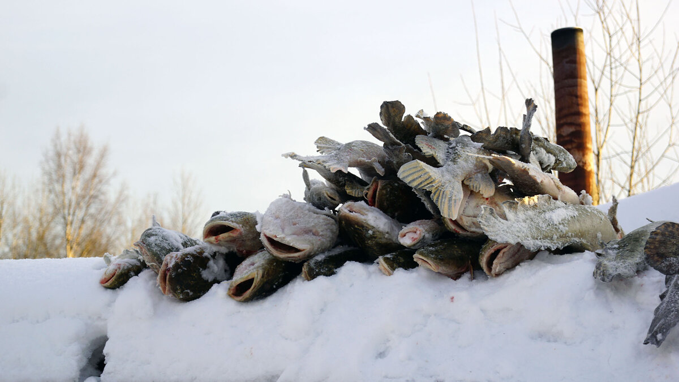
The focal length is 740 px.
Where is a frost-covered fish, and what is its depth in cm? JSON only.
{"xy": [547, 223], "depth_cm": 171.2}
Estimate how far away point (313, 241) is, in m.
1.935
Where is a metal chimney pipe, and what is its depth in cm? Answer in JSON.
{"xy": [573, 107], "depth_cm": 318.6}
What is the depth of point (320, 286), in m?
1.857
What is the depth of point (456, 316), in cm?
167.2
